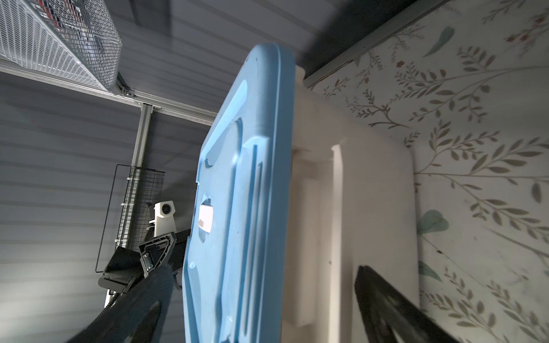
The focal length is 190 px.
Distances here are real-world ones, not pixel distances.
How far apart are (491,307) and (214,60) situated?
0.52 m

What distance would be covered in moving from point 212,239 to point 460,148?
0.730ft

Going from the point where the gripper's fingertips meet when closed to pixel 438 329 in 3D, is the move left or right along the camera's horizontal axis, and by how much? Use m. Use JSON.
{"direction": "right", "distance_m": 0.055}

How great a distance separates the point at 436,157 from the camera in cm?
17.7

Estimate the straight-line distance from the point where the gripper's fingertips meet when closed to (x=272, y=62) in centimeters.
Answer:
10.5

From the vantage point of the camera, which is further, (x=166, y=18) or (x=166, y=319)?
(x=166, y=319)

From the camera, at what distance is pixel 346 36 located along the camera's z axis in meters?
0.31

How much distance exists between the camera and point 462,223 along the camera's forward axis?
0.15 m

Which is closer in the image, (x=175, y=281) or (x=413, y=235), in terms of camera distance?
(x=413, y=235)

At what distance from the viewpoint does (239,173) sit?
113mm

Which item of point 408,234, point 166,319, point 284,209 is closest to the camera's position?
point 284,209

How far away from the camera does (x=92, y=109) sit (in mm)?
681

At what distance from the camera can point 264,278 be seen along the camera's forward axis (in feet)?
0.26

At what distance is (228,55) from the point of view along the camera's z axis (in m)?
0.41

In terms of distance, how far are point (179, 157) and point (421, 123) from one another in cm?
79.4

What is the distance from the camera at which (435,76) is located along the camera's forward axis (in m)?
0.19

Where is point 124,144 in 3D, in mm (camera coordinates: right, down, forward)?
(-522, -78, 718)

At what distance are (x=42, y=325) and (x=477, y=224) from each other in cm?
109.0

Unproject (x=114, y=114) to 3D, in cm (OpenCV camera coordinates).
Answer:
(-55.2, -18.1, 70.7)

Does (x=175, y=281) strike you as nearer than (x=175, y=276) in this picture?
No

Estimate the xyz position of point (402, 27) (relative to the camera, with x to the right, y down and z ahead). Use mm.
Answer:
(169, -160, 235)

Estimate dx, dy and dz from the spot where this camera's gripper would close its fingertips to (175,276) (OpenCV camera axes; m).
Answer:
(-0.170, 0.148, 0.278)

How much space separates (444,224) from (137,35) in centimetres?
55.7

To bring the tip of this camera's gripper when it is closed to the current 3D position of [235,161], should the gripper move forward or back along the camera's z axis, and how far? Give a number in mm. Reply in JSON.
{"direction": "forward", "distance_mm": 34}

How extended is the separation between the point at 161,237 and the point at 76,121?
2.073 ft

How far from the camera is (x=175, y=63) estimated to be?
0.48 metres

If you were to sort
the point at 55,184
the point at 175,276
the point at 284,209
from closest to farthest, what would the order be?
the point at 284,209
the point at 175,276
the point at 55,184
